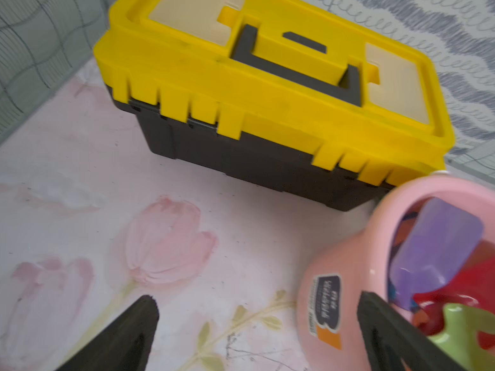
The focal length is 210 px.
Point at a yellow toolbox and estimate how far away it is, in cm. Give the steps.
Location: (265, 91)
Opposite edges: (101, 37), (452, 145)
Size in the image = sqrt((452 - 101)^2 + (145 - 37)^2) = 367 px
Physical size ≈ 32.5 cm
Distance = focal length * physical size / size in the image = 210 * 32.5 / 367 = 18.6 cm
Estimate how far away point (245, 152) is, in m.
0.258
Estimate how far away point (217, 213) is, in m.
0.307
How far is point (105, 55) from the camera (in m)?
0.177
